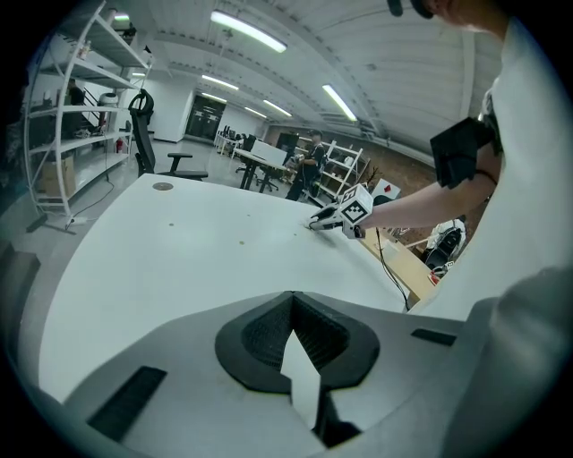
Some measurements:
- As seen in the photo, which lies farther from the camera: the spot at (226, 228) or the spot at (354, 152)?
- The spot at (354, 152)
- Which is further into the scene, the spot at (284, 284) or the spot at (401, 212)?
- The spot at (401, 212)
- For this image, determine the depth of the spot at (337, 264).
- 344 millimetres
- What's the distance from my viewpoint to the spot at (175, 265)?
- 156 millimetres
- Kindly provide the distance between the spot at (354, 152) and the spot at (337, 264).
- 3839 millimetres
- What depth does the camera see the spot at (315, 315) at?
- 80 millimetres
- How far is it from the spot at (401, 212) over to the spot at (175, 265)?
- 471 millimetres
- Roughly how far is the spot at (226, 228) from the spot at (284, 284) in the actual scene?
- 166 millimetres
